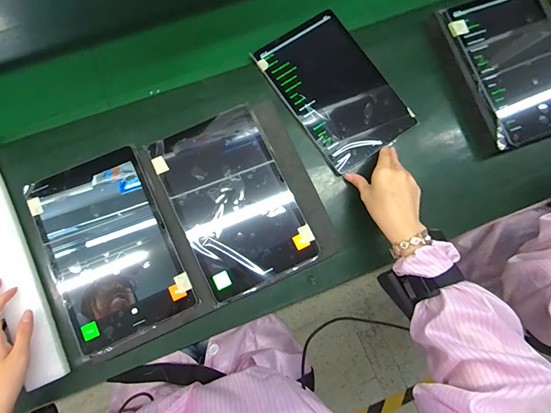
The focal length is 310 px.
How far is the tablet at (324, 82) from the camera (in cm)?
54.0
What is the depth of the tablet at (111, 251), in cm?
44.8
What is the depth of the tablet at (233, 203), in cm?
47.2
